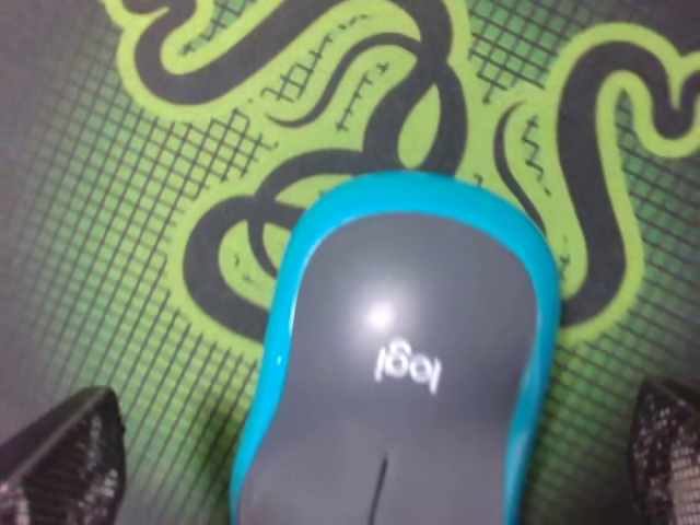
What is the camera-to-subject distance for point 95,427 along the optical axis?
4.24 inches

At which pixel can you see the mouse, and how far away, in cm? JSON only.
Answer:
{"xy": [404, 371], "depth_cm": 11.9}

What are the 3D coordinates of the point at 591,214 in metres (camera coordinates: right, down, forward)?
(0.051, -0.011, 0.140)

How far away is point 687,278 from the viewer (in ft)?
0.464

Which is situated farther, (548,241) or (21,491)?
(548,241)

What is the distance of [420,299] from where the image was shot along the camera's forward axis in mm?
119

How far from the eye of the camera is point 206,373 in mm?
153

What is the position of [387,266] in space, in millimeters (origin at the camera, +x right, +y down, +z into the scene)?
(7, 0, 120)

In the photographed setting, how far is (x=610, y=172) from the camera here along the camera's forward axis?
0.139 meters

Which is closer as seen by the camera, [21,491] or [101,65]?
[21,491]

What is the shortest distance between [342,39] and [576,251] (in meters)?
0.067

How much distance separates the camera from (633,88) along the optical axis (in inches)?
5.38

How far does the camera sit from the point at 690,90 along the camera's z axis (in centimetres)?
13.6

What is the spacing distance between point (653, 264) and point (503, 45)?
56mm

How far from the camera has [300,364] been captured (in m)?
0.125

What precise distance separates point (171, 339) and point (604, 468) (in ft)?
0.335

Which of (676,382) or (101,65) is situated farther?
(101,65)
